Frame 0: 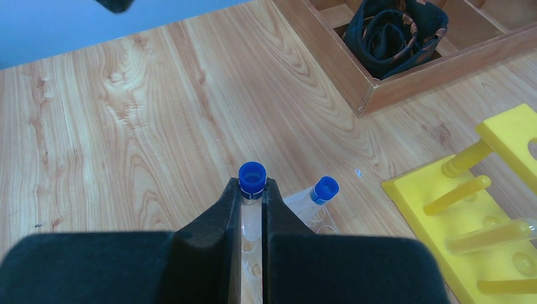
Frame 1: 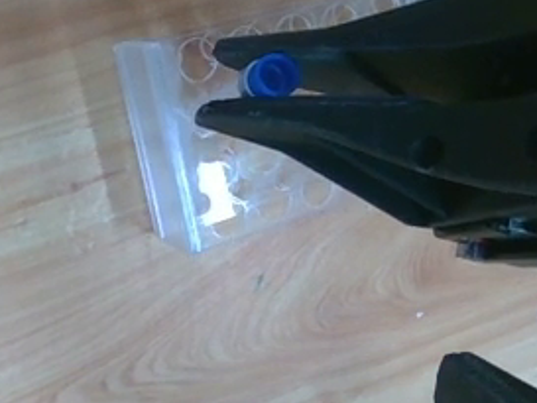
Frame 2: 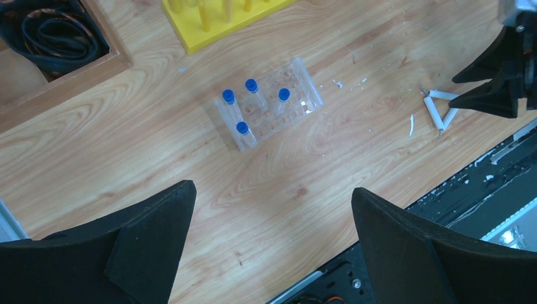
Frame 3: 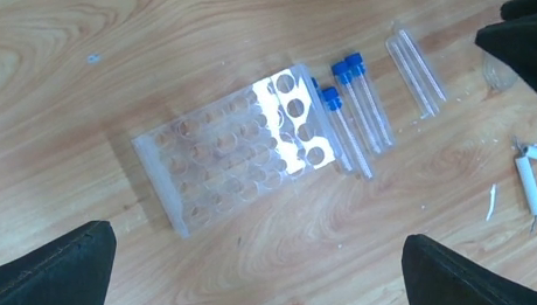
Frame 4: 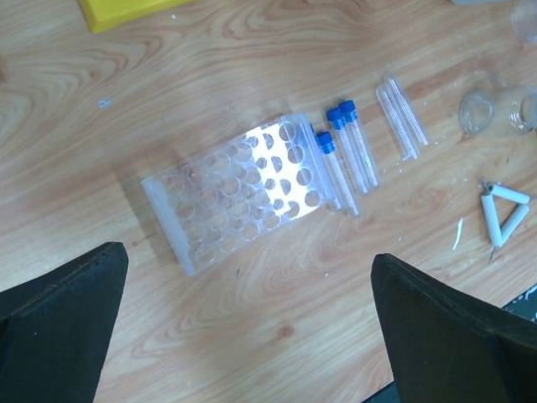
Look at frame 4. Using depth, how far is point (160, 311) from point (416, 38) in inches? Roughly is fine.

About 13 inches.

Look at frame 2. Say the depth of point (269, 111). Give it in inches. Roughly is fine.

About 16 inches.

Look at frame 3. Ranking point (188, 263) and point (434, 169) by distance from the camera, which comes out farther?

Point (434, 169).

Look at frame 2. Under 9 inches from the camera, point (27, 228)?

No.

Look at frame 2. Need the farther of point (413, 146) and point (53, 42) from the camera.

Point (413, 146).

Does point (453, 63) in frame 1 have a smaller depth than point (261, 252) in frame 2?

Yes.

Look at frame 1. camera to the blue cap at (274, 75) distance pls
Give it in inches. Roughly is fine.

About 10 inches.

